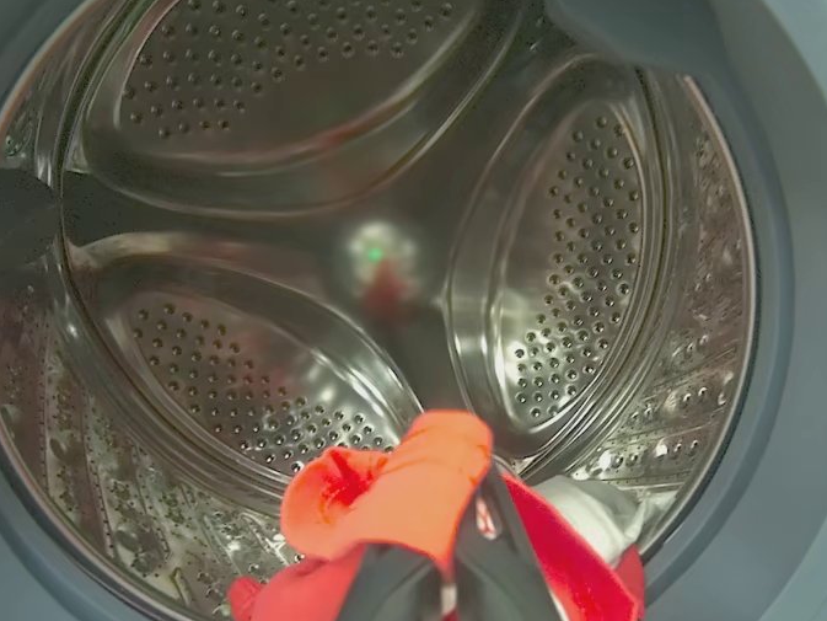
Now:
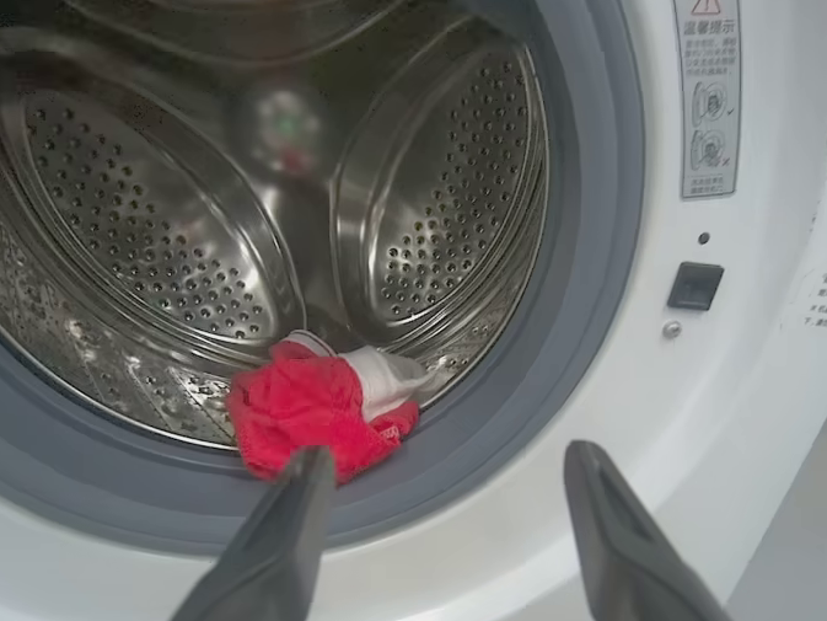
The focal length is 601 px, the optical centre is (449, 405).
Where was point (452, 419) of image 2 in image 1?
[705, 591]
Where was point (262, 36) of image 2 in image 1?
[338, 174]
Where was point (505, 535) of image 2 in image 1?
out of view
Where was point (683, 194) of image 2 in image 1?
out of view
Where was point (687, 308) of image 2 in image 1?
out of view
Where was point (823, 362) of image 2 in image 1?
out of view
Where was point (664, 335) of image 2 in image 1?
out of view
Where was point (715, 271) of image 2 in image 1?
out of view
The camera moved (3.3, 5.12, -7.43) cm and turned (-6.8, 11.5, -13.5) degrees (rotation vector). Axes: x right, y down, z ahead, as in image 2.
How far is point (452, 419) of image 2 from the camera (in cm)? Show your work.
Same point in image 1: (705, 591)
Lens distortion: small
Corrected for the turn = (705, 591) rotated by (6.8, -11.5, 13.5) degrees = (530, 544)
Shift in y = 544 - 419 = 125 px
Pixels from centre = 544 - 405 = 139 px
Depth = (focal length * move down - pixels from centre * move ahead) / shift = (601 * 5.12 - 139 * (-7.43)) / 125 = (3077.12 - (-1032.77)) / 125 = 4109.89 / 125 = 32.9 cm
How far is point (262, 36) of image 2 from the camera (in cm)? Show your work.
Same point in image 1: (338, 174)
Lens distortion: too large to triangulate
Depth: about 48.2 cm
